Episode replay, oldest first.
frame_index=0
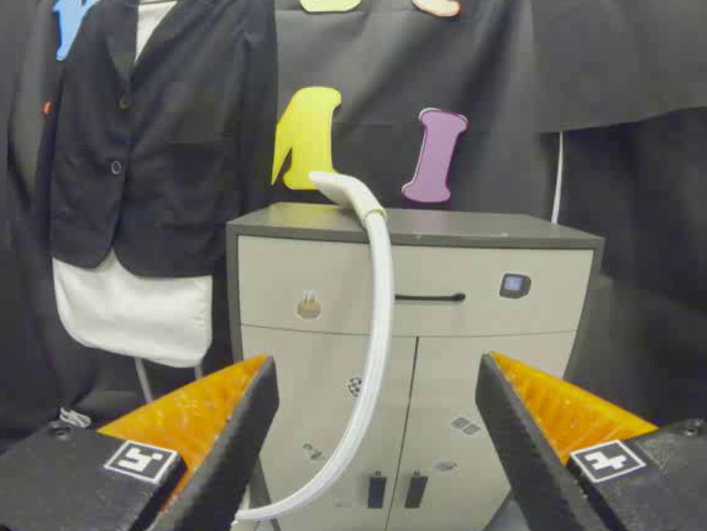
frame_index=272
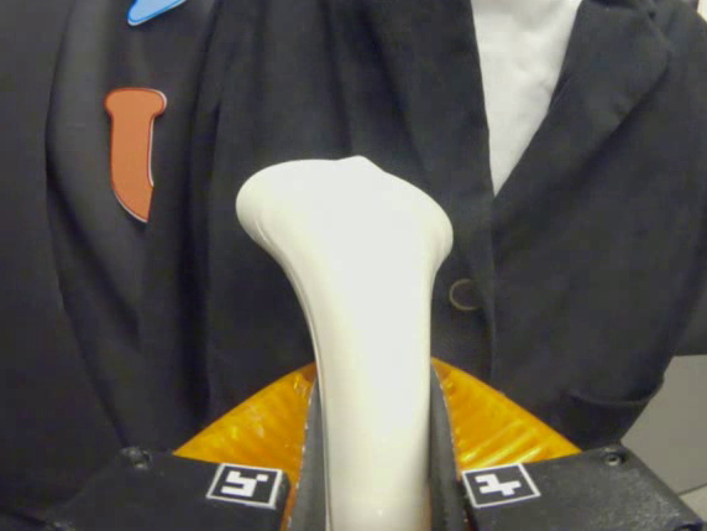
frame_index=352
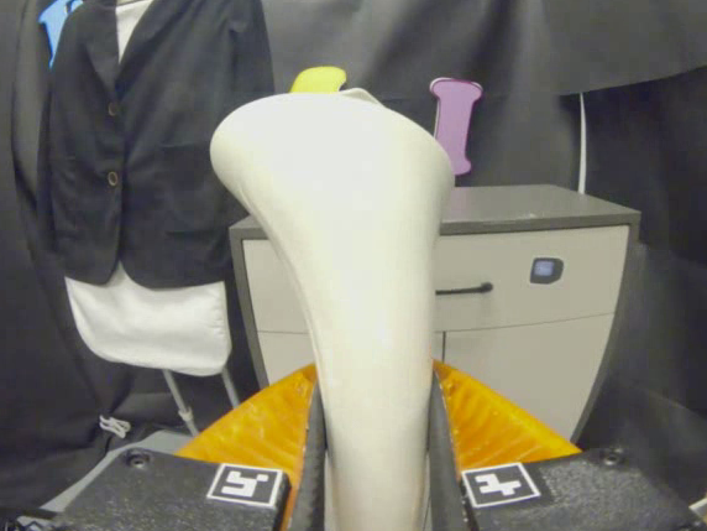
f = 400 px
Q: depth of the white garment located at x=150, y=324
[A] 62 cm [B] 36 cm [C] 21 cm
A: A
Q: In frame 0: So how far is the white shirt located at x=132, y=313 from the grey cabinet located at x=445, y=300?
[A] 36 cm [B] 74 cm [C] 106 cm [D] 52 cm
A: D
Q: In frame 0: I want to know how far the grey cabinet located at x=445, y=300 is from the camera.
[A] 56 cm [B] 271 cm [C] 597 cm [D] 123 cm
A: A
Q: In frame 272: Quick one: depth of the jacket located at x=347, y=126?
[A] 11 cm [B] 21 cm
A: B
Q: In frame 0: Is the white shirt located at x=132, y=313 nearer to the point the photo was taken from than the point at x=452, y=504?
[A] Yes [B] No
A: A
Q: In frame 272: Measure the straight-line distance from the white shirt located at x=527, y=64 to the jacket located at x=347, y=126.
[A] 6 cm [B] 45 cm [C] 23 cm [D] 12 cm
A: D
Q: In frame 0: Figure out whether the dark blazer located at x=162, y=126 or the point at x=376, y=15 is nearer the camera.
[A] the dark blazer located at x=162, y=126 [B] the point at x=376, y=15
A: A
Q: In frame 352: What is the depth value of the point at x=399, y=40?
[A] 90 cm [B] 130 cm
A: A
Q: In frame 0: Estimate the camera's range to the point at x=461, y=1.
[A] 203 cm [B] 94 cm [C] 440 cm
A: B
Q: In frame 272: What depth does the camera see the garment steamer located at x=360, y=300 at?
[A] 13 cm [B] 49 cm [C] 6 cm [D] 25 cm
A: A
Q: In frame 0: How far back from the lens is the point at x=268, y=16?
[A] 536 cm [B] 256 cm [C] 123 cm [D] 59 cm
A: D
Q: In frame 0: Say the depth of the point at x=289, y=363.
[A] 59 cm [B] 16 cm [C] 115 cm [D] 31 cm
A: A
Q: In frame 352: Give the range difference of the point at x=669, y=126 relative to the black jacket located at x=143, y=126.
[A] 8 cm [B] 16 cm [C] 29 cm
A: A
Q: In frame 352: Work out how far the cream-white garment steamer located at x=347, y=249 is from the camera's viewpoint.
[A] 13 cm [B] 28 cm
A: A
